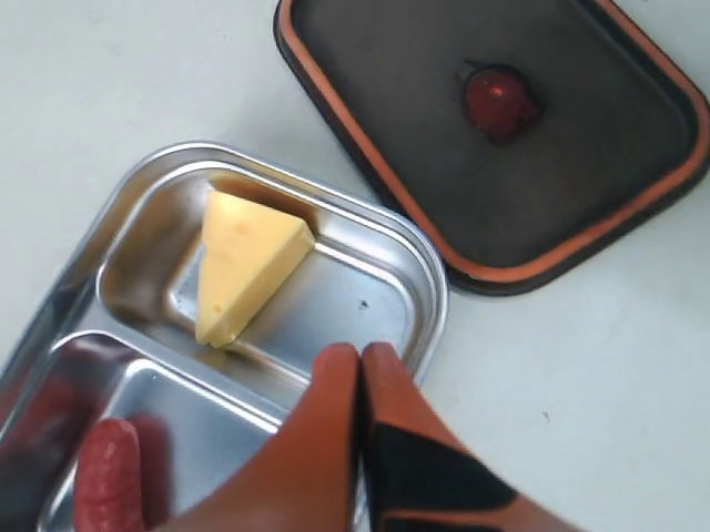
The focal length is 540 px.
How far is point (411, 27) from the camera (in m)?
0.294
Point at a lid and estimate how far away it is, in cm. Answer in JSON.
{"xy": [528, 128], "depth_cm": 27.1}
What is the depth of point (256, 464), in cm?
7.3
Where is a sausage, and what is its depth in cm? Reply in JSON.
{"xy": [107, 484], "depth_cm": 22.8}
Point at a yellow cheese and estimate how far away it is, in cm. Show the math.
Location: (255, 243)
Opposite edges: (239, 333), (263, 205)
Size in the image = √((263 - 239)² + (333 - 205)²) = 130 px
Actual size ≈ 6.1 cm
Distance from the camera = focal length · actual size / size in the image = 540 · 6.1 / 130 = 25.3 cm
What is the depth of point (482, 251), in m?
0.257
